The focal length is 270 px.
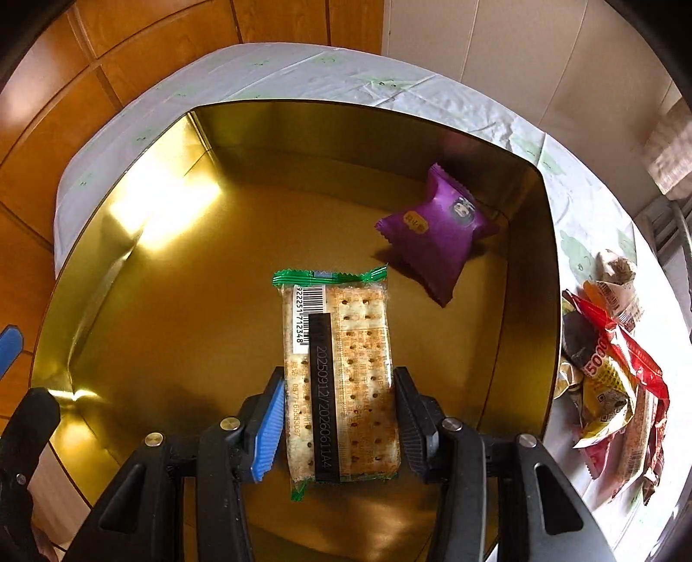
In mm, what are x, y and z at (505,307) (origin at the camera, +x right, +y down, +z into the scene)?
(98, 3, 137)

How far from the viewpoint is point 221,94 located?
9.58 inches

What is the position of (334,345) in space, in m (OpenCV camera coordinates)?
(-0.002, 0.018, 0.108)

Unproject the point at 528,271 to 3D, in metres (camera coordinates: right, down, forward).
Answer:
(0.102, -0.017, 0.118)

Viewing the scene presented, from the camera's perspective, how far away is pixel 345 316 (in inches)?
4.43

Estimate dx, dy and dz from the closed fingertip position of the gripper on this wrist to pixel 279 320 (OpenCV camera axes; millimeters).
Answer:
(-34, -26, 11)

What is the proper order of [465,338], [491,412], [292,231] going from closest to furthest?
[491,412], [465,338], [292,231]

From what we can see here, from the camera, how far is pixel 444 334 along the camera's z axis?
0.135 meters

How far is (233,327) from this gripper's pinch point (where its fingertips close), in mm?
66

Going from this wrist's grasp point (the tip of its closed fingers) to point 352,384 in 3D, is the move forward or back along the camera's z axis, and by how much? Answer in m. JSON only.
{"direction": "back", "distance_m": 0.027}

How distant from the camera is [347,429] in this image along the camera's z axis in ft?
0.317

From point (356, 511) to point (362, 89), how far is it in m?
0.361

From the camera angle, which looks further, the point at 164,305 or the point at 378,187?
the point at 378,187

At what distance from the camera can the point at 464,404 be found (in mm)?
121

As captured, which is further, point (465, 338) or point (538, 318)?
point (465, 338)

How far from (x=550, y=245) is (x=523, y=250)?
3.1cm

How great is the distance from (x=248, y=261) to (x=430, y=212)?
0.108 meters

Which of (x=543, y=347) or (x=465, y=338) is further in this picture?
(x=465, y=338)

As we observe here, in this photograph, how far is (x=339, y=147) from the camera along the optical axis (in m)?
0.167

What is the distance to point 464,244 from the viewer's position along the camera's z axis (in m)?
0.124

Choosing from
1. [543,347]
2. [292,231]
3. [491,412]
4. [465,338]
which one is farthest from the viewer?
[292,231]

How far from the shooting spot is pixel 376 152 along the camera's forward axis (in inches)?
6.31

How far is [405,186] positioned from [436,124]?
51mm

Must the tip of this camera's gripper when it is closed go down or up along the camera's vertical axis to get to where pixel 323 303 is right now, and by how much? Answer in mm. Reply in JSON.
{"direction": "up", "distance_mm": 36}

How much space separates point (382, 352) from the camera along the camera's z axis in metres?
0.107

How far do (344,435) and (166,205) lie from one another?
0.214m

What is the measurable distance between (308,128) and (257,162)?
0.052 m
